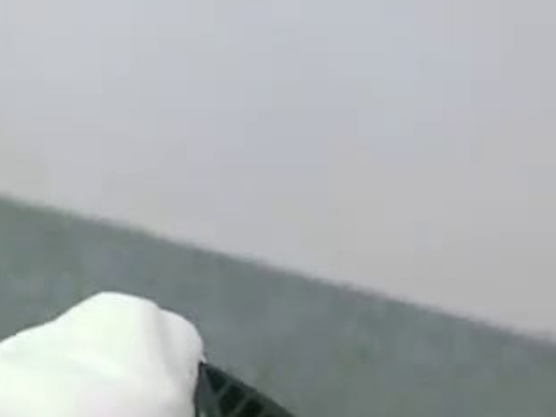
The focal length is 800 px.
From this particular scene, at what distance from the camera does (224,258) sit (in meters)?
0.562

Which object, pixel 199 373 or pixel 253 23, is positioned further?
pixel 253 23

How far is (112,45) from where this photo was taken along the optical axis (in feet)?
1.543

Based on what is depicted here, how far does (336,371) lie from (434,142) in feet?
0.538

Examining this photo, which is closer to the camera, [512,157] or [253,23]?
[253,23]

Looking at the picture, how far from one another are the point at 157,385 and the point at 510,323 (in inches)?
22.27

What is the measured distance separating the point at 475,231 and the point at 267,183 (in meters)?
0.151

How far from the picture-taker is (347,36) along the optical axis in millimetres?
469

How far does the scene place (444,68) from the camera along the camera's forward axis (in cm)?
48.0

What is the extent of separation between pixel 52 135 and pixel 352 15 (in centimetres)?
20.3

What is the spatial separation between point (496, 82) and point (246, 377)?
9.25 inches

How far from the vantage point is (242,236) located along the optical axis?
576 mm

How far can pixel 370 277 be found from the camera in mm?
606

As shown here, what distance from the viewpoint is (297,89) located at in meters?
0.493

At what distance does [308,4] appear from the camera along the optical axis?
45.6 centimetres

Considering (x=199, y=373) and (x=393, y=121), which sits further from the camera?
(x=393, y=121)

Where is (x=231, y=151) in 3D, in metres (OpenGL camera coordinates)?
(-0.030, 0.037, -0.524)

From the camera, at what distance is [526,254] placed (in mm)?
586

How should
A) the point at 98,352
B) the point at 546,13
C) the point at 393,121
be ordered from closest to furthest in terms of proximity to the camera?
the point at 98,352
the point at 546,13
the point at 393,121

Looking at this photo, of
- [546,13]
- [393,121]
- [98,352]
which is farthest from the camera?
[393,121]

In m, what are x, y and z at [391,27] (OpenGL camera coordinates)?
(0.064, 0.102, -0.465)

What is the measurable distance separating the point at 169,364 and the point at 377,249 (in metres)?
0.470

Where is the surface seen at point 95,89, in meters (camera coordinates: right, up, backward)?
(-0.112, 0.073, -0.489)
